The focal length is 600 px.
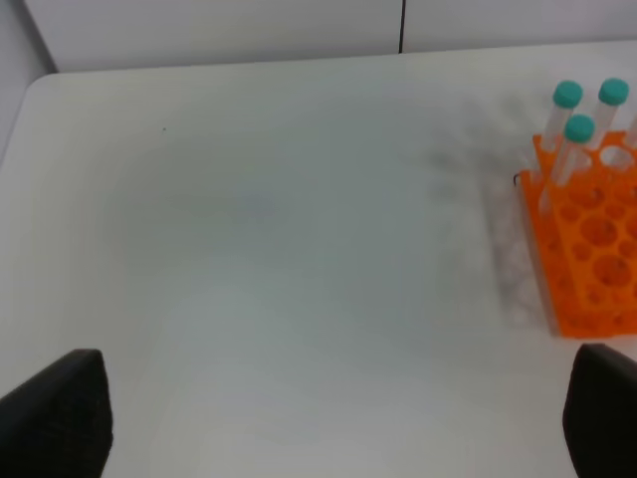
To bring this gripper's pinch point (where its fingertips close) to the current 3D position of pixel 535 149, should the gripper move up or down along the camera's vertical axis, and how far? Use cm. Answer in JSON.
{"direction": "up", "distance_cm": 10.9}

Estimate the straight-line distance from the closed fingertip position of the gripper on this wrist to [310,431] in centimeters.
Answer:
35.0

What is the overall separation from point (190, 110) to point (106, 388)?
0.571 meters

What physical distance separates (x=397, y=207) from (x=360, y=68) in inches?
7.77

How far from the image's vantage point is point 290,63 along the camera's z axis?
0.682 meters

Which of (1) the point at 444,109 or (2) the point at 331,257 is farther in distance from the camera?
(1) the point at 444,109

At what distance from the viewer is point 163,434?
0.453 m

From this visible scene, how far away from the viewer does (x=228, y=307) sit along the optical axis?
0.509 meters

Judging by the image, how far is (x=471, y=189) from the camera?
57.8 centimetres

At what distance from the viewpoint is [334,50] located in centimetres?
69.2

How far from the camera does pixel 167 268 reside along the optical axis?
53.0 centimetres

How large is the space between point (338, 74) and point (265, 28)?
0.094m

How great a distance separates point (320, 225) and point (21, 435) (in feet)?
1.544

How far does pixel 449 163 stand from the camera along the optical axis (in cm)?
59.7

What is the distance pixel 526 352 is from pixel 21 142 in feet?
1.699

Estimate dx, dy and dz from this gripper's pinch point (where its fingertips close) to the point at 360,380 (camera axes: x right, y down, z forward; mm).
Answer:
(26, 79, 352)

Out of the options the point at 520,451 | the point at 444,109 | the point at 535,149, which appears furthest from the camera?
the point at 444,109

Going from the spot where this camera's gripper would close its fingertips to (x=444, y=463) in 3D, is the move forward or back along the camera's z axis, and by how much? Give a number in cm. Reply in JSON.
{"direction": "forward", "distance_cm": 32.1}

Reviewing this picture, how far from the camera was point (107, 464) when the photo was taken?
10.0 cm

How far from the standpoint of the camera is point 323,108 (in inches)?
25.24

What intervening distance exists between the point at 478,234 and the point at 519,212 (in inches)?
1.88

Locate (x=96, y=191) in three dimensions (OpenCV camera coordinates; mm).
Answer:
(-216, -48, 576)

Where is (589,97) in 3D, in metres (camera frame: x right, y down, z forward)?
(0.279, -0.152, 0.640)

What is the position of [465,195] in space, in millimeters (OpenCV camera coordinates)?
(134, -44, 574)

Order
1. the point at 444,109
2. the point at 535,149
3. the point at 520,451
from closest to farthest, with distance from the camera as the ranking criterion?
the point at 520,451
the point at 535,149
the point at 444,109

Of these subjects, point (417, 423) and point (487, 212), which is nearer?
point (417, 423)

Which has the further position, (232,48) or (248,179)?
(232,48)
